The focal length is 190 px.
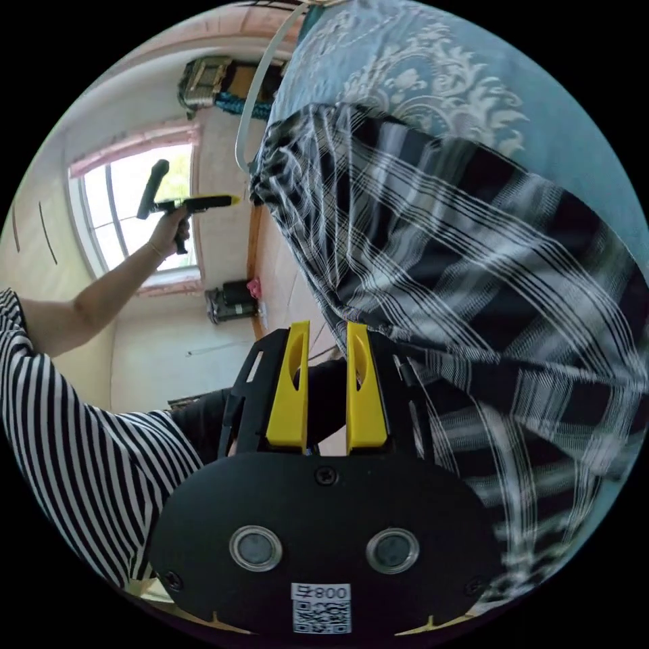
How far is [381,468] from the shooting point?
0.148 feet

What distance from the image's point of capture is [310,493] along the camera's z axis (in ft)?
0.130
